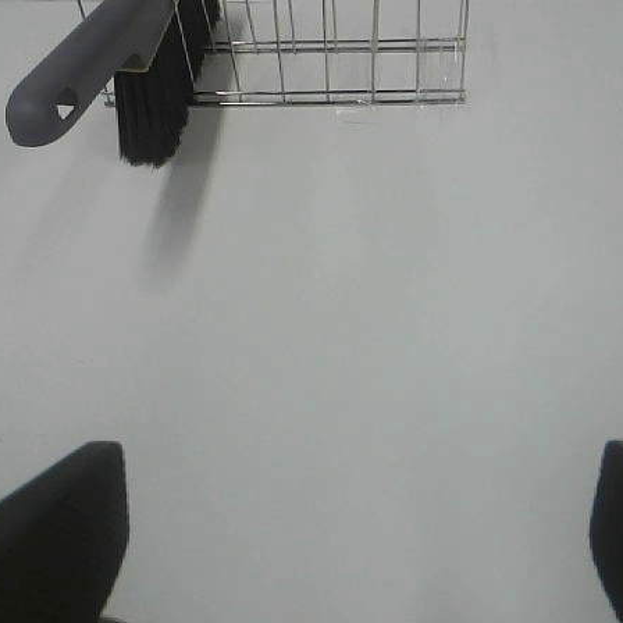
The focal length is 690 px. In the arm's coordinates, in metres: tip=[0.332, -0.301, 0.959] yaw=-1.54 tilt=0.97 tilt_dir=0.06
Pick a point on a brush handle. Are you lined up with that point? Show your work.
Brush handle: pixel (120, 34)
Where the gripper would land if lowered straight down: below the picture
Offset right in the picture ≈ -0.150 m
Offset up in the picture ≈ 0.351 m
Picture right, in the arm's axes = (cos(yaw), sin(yaw)) = (cos(-1.54), sin(-1.54)) = (0.031, -1.000)
Picture up, in the arm's axes = (-sin(yaw), cos(yaw)) = (1.000, 0.031)
Move = offset right × picture right + offset up × picture up = -0.150 × (0.031, -1.000) + 0.351 × (1.000, 0.031) = (0.346, 0.161) m
New position = tip + move = (0.332, -0.301) + (0.346, 0.161) = (0.678, -0.140) m
Length of the move = √(0.346² + 0.161²) = 0.382 m
Lined up (within 0.02 m)? 0.382 ≥ 0.02, so no
